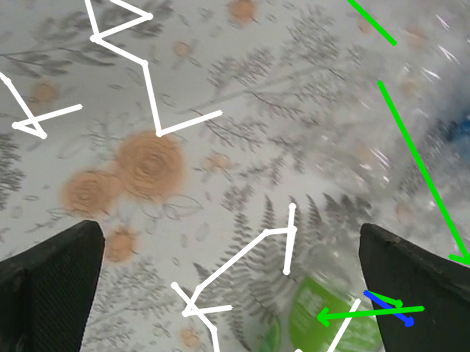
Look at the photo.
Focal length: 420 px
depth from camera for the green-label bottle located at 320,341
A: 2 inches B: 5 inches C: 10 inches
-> C
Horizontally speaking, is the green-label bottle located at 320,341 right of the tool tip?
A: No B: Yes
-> B
